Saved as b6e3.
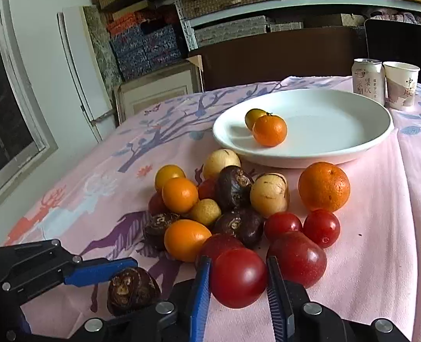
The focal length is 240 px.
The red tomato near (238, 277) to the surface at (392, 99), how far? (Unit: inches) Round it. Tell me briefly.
Best guess: 17 inches.
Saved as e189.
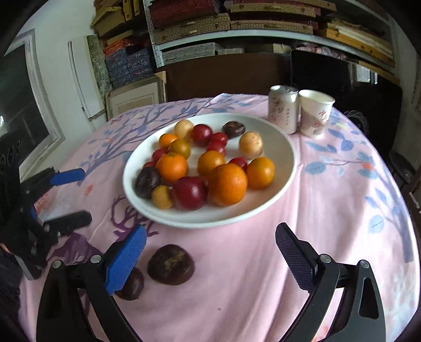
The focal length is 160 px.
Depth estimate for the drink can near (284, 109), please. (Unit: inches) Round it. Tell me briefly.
Estimated at 10 inches.
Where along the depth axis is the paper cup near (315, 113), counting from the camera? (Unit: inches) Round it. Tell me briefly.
9 inches, roughly.
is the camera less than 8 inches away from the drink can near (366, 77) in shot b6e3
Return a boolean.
false
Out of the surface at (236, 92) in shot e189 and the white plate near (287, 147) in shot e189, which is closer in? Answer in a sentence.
It looks like the white plate near (287, 147) in shot e189 is nearer.
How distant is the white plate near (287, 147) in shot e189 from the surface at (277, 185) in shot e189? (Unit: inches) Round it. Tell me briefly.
About 3 inches, straight-line.
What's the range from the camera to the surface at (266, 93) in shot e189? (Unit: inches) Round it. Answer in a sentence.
That's 35 inches.
